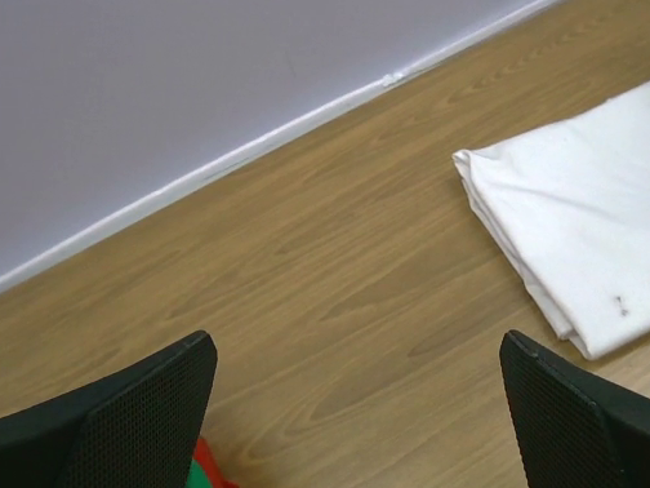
The arm's lateral step to align the jaws with the white cloth at x=626, y=222 is 0.226 m right.
